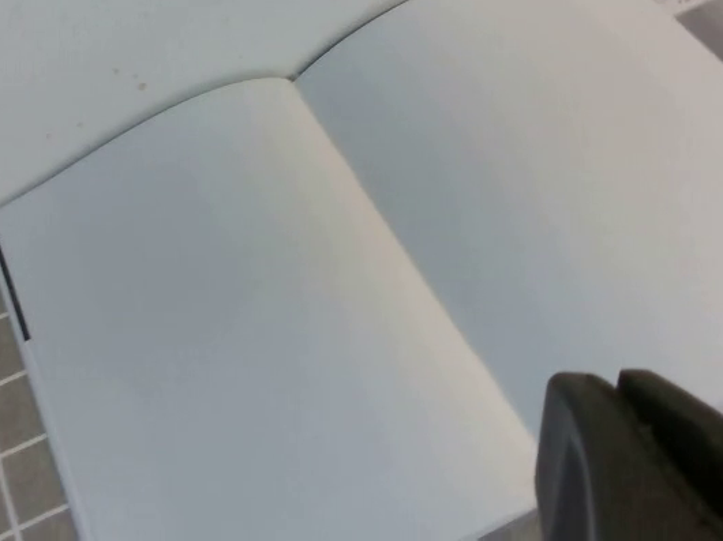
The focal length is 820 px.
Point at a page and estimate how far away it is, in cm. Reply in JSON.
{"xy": [254, 374], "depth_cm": 42.9}
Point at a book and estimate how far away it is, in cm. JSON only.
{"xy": [303, 299], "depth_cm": 44.7}
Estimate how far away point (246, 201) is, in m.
0.48
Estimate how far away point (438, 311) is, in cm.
43.9
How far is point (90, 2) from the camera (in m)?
0.42
